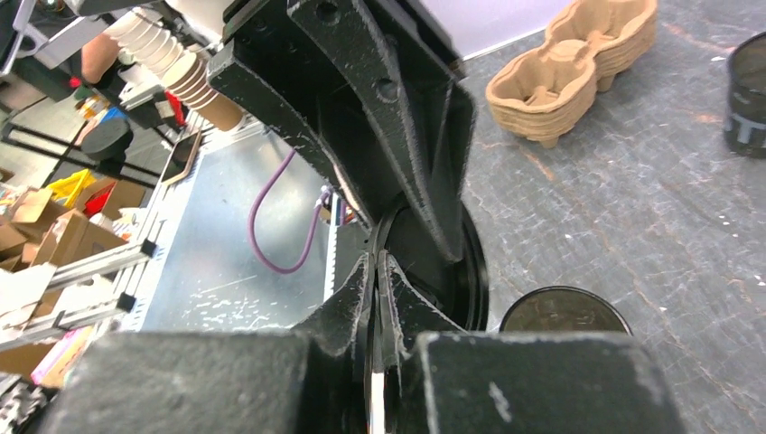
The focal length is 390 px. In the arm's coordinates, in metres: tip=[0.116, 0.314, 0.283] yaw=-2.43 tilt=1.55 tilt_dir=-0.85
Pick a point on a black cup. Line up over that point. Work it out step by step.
Black cup: pixel (745, 117)
Where the gripper would land: (498, 410)
Gap right in the image ≈ 0.264 m
Gap up in the image ≈ 0.202 m
Image right, in the arm's axes = (cos(yaw), sin(yaw)) = (cos(-2.43), sin(-2.43)) = (-0.757, -0.653)
Image up, in the arm's axes = (-sin(yaw), cos(yaw)) = (0.653, -0.757)
Move = gap right · image right + gap up · image up = 0.264 · (-0.757, -0.653) + 0.202 · (0.653, -0.757) = (-0.068, -0.325) m
Goal = tip + move = (0.116, 0.314) + (-0.068, -0.325) = (0.048, -0.011) m
Distance to move = √((-0.068)² + (-0.325)²) = 0.332 m
Lined up to begin with (within 0.02 m)? 0.332 ≥ 0.02, so no
